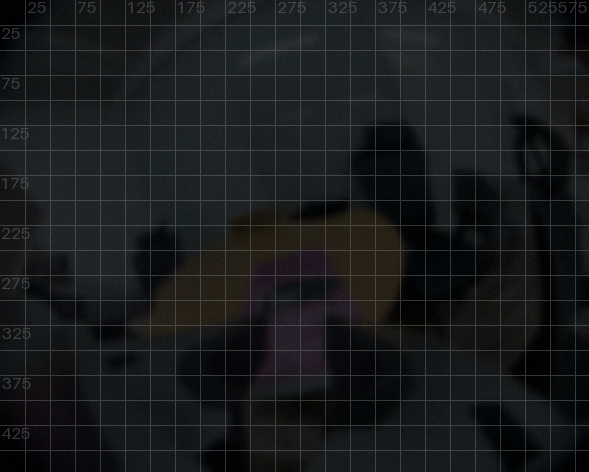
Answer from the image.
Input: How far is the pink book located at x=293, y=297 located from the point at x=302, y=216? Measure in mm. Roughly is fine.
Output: 585 millimetres
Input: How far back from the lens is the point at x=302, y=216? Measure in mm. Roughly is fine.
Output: 764 millimetres
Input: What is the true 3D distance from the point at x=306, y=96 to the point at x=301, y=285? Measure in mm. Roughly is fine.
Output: 1050 millimetres
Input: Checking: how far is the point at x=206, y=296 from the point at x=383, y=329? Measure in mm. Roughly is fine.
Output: 450 millimetres
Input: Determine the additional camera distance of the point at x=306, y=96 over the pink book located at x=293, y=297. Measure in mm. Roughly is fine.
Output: 525 millimetres
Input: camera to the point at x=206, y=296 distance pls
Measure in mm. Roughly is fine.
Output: 385 millimetres
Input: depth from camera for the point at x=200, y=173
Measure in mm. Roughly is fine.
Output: 983 millimetres
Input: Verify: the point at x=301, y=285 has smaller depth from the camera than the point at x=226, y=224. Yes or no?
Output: yes
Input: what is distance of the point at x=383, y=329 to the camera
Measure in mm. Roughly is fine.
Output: 70 millimetres
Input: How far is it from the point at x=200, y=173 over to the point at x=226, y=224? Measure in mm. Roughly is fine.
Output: 428 millimetres
